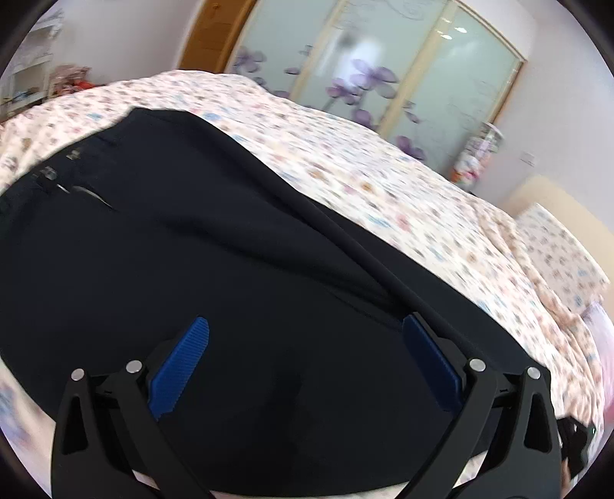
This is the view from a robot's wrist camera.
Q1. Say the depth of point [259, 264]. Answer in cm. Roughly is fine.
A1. Approximately 20cm

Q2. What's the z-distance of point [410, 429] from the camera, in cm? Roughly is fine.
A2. Approximately 13cm

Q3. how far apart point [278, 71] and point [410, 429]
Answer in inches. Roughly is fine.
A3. Approximately 91in

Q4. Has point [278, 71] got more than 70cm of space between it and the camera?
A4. Yes

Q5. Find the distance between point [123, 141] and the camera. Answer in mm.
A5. Approximately 238mm

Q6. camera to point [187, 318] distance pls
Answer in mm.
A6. Approximately 135mm

